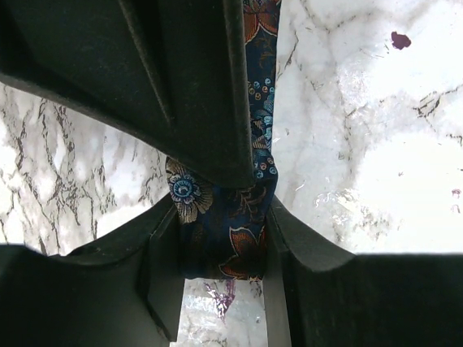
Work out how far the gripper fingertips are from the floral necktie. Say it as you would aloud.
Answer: four centimetres
